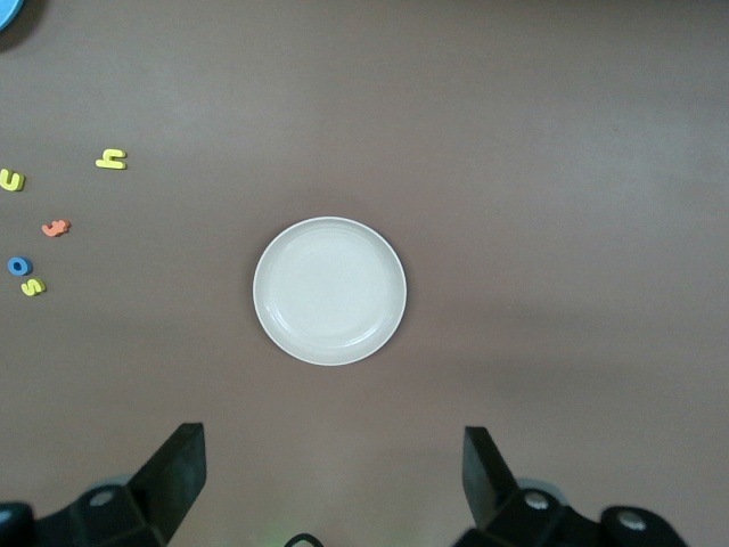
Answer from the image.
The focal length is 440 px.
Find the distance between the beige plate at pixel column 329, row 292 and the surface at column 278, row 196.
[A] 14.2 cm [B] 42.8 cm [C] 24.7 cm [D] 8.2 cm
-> A
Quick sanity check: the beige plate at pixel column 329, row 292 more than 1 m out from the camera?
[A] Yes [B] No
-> B
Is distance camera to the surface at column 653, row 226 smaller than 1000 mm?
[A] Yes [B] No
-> A
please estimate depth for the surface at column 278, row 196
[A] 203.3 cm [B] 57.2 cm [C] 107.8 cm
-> B
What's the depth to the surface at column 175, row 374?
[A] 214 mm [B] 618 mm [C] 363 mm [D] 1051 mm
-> B
